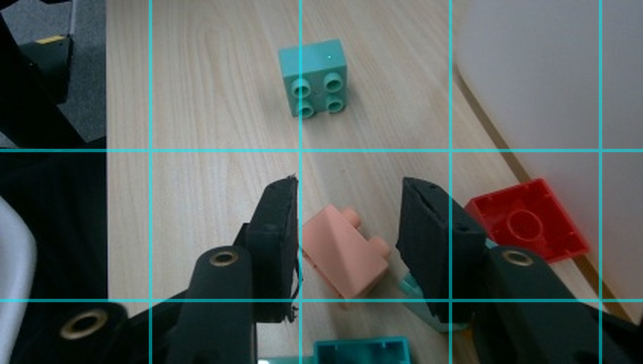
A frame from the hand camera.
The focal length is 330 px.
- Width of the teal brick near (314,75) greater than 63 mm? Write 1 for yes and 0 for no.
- 0
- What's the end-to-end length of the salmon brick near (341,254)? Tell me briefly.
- I'd guess 32 mm.
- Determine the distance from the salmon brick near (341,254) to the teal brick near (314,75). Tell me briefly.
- The distance is about 88 mm.
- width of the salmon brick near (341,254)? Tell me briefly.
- 21 mm
